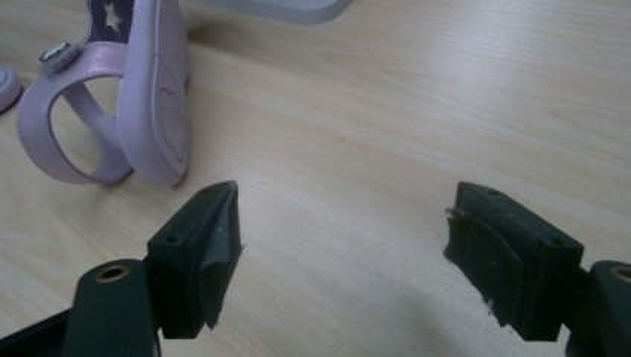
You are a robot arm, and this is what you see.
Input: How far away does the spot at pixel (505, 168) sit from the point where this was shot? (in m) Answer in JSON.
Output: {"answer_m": 0.157}
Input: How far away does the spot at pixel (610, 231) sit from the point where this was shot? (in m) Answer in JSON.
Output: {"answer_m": 0.133}
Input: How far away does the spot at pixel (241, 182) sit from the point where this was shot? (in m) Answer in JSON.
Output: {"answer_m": 0.170}
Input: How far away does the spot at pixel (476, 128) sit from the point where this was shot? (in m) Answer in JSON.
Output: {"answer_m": 0.174}
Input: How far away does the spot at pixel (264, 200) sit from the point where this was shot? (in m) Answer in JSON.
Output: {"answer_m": 0.162}
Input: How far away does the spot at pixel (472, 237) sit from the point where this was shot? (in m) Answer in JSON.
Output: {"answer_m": 0.082}
